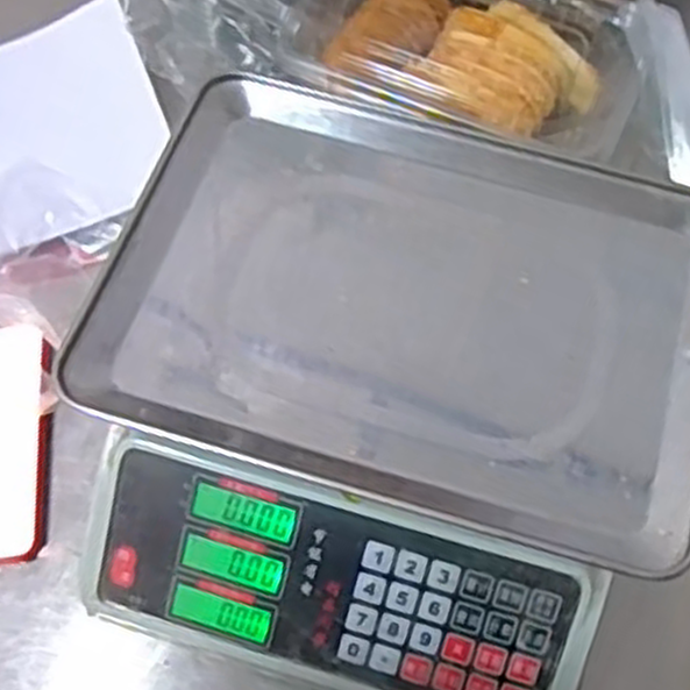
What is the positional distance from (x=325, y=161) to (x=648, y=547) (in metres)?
0.284

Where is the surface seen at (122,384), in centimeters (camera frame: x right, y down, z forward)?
(-11.4, 2.1, 46.5)

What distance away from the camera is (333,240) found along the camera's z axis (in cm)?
51.6

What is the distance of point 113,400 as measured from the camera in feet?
1.508

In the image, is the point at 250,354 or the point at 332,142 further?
the point at 332,142

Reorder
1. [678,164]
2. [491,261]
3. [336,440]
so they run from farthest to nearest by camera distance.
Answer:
[678,164], [491,261], [336,440]

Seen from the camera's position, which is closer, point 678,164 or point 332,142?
point 332,142

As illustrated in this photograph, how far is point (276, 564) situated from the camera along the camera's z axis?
47.5 cm

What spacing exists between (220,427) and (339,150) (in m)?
0.188

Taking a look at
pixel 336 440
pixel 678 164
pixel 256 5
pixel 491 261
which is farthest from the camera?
pixel 256 5

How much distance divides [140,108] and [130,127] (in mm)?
16

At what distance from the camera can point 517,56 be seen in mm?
655

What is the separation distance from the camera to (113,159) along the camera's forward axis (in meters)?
0.689

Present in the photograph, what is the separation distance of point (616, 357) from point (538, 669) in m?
0.170

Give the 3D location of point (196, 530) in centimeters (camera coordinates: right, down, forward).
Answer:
(-8.0, 10.0, 47.9)

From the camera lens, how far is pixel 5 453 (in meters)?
0.563

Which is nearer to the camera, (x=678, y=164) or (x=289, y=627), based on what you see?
(x=289, y=627)

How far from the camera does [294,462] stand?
18.02 inches

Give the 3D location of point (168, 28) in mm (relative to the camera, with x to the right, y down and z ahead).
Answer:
(-131, -233, 693)

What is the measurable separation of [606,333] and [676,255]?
0.212 feet

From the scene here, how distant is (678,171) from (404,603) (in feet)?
1.119

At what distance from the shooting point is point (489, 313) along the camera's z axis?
49.2 cm

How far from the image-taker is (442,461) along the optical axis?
453mm
